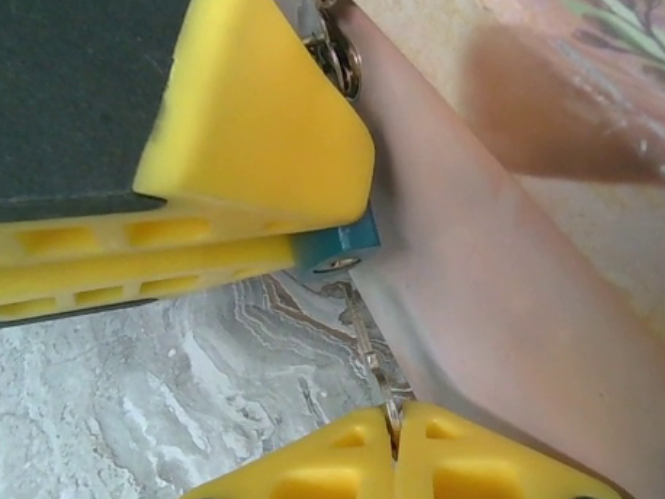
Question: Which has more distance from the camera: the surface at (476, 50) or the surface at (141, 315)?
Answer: surface at (141, 315)

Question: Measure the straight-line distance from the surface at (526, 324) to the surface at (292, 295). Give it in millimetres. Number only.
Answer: 125

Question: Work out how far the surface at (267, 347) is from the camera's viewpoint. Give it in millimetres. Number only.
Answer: 185

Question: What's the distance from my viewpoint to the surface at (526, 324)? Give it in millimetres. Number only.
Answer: 75

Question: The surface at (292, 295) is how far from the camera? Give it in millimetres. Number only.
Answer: 194

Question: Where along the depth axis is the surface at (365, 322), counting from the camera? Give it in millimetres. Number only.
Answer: 183

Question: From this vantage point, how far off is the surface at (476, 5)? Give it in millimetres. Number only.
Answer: 61

